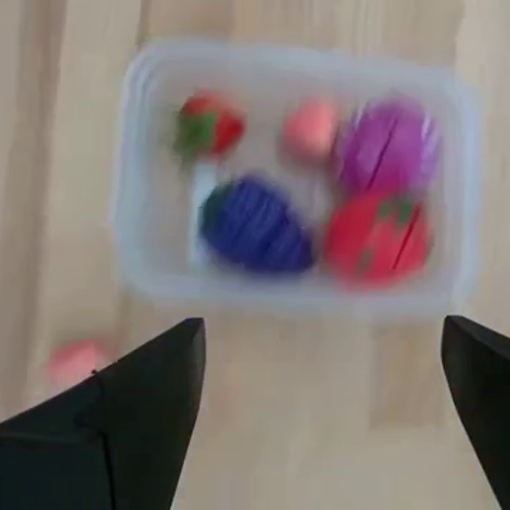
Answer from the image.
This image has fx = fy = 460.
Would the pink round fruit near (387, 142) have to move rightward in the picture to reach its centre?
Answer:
no
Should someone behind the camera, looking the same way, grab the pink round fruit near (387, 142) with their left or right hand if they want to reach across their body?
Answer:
left
